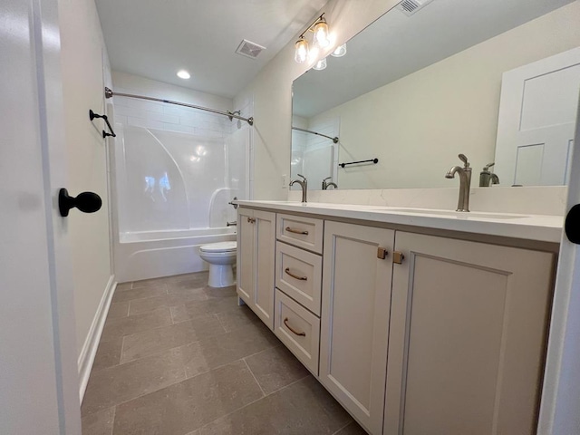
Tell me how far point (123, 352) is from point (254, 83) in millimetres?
2661

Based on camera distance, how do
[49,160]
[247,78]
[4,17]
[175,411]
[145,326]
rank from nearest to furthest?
1. [4,17]
2. [49,160]
3. [175,411]
4. [145,326]
5. [247,78]

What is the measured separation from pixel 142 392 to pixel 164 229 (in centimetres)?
226

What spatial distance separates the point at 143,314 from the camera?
5.84 ft

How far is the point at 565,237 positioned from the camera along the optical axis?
1.00ft

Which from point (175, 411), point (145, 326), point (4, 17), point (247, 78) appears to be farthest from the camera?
point (247, 78)

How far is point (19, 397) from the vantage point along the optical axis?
31 centimetres

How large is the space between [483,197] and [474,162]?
15 cm

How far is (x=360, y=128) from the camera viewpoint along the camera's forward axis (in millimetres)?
1521

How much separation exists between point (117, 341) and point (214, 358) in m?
0.65

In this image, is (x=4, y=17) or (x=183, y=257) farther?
(x=183, y=257)

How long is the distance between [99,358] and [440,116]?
2.19m

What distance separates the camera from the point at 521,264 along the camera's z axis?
1.61 feet

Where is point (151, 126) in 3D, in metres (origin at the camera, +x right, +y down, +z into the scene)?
(-1.72, -1.14, 2.92)

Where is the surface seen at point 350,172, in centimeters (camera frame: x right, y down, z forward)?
(41, -30, 158)

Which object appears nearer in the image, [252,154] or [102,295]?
[102,295]

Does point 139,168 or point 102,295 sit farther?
point 139,168

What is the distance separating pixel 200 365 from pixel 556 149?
180 centimetres

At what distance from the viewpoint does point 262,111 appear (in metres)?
2.45

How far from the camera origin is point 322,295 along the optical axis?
100cm

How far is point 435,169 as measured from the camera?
1.14 metres

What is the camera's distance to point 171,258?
103 inches

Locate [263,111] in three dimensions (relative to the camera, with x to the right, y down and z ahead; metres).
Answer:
(-0.28, -1.10, 2.44)
